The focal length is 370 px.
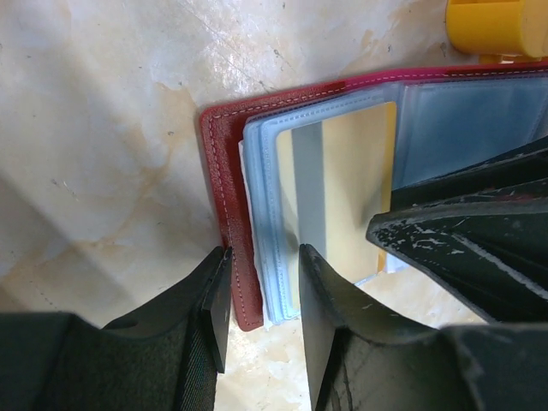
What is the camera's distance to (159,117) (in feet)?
0.388

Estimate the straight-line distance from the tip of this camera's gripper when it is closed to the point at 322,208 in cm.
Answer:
3.0

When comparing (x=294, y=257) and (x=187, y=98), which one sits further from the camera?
(x=294, y=257)

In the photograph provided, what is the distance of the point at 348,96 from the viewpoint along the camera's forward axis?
0.459ft

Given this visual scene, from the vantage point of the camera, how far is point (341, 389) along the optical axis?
6.6 centimetres

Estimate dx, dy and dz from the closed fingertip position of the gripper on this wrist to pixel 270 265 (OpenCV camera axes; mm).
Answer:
(2, 5, 4)

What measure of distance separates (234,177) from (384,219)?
61mm

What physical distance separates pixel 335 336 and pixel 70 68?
99 millimetres

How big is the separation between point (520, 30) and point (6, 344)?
0.166m

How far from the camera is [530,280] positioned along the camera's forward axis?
120mm

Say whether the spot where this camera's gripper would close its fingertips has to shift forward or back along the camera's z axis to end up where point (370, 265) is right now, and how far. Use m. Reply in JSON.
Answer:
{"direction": "forward", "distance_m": 0.033}

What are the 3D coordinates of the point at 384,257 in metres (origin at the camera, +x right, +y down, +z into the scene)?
(0.055, 0.026, 0.184)

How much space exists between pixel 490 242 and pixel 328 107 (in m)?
0.072

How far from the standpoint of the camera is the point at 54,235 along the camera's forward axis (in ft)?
0.389

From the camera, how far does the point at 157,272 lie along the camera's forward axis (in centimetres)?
14.2

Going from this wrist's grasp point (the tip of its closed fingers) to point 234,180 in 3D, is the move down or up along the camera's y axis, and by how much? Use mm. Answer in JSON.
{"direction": "up", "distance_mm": 29}

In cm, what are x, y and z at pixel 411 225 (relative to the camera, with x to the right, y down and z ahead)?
(5.1, 0.8, 13.9)

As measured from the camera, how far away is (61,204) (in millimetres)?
116

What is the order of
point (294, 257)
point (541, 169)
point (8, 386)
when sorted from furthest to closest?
point (294, 257) > point (541, 169) > point (8, 386)

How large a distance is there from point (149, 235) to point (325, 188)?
0.070 metres

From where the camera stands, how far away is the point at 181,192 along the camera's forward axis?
0.435ft

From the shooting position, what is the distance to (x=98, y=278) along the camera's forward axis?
0.132 meters

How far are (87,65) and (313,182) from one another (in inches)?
3.39

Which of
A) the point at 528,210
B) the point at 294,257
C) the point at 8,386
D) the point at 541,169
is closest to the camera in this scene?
the point at 8,386

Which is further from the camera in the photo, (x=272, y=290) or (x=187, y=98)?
(x=272, y=290)

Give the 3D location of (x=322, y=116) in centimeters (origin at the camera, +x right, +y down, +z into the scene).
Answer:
(1.7, -3.2, 13.5)
